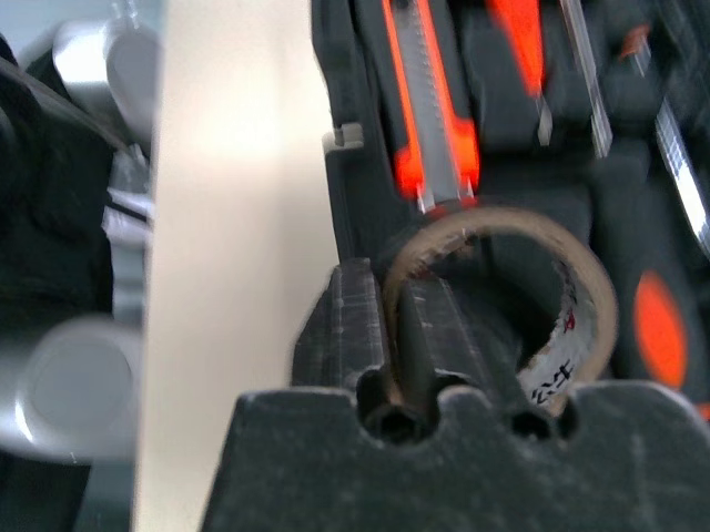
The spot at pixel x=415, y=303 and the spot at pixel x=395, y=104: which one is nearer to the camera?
The spot at pixel x=415, y=303
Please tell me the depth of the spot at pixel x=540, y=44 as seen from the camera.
About 15.2 cm
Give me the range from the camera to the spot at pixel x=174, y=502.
About 13.9 cm
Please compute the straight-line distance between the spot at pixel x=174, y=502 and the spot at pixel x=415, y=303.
About 11.4 cm
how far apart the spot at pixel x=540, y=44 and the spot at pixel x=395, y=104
About 5.7 cm
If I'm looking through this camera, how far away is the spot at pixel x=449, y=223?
About 11.3 cm
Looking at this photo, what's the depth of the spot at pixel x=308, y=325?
About 7.9 cm
